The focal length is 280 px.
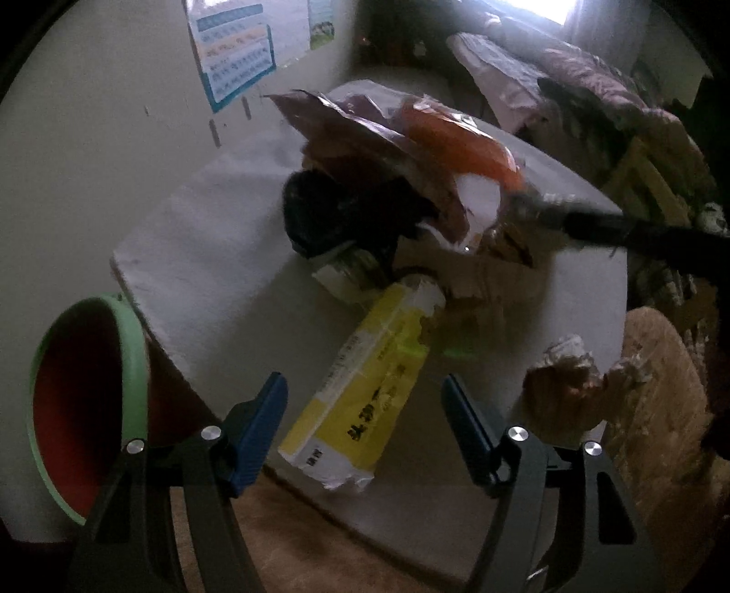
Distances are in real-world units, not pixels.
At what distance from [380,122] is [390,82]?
187.3 cm

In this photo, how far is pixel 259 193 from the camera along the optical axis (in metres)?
0.271

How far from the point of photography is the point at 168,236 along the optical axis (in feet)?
0.808

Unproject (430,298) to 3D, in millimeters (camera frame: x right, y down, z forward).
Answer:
(36, -6, 149)

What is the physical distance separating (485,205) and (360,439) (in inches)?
10.32

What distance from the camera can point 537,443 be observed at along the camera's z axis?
0.213 ft

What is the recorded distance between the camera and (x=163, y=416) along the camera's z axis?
164 mm

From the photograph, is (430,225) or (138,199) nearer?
(430,225)

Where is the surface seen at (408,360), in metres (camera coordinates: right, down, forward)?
(0.022, 0.026, 0.137)

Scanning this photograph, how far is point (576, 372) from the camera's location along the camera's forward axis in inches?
5.79

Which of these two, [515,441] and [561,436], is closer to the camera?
[515,441]

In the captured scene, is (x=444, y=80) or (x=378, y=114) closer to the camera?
(x=378, y=114)

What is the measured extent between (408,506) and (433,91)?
2001 millimetres

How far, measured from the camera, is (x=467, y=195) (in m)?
0.276

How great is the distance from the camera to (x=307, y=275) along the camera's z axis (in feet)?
0.735

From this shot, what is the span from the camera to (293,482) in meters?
0.153

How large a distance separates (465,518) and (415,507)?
0.124ft

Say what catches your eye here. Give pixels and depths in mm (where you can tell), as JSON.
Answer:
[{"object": "black bag", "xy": [329, 214], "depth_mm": 181}, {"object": "white table", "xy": [219, 237], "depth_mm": 243}, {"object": "yellow carton", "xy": [365, 392], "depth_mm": 131}, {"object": "wooden chair", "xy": [657, 182]}, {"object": "green-rimmed red bin", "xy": [86, 402]}]
